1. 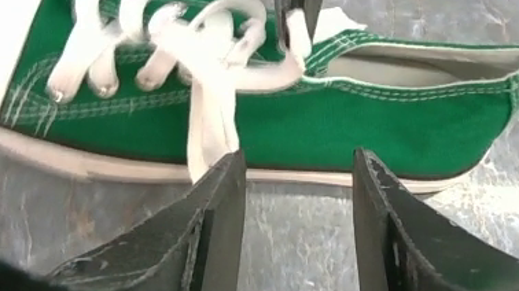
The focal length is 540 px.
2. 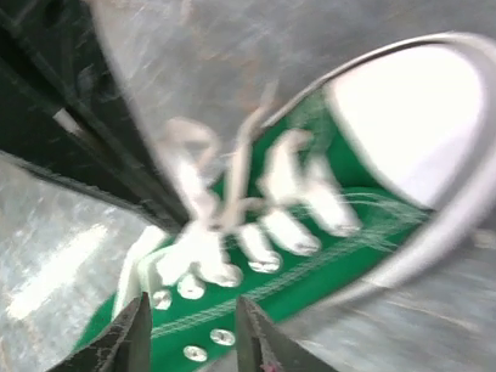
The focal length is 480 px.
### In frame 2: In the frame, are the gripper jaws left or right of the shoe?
left

